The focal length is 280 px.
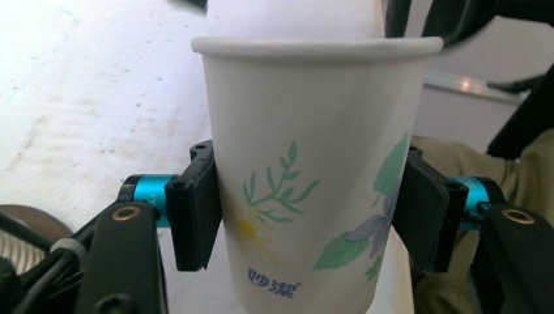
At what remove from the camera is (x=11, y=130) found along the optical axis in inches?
8.41

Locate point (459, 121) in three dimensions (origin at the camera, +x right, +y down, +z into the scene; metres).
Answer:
(0.647, -0.128, 1.001)

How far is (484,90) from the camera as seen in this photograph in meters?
1.073

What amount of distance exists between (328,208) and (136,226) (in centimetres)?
4.5

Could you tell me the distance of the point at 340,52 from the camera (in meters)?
0.055

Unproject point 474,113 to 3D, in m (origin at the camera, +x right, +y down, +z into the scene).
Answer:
(0.719, -0.159, 1.023)

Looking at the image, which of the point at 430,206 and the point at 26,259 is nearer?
the point at 430,206

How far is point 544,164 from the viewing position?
0.273m

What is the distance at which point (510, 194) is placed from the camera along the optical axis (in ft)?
0.958

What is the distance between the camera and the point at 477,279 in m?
0.069

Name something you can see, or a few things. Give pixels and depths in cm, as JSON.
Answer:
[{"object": "cup", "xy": [307, 196], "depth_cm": 7.0}]

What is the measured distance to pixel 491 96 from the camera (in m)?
1.058

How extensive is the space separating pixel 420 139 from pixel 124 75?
321 millimetres

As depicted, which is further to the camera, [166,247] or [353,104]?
[166,247]

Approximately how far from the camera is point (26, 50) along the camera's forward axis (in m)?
0.261

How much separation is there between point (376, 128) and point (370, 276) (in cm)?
5.1

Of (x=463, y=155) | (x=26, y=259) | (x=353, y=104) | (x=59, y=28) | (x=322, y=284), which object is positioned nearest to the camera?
(x=353, y=104)

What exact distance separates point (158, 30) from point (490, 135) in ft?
3.596
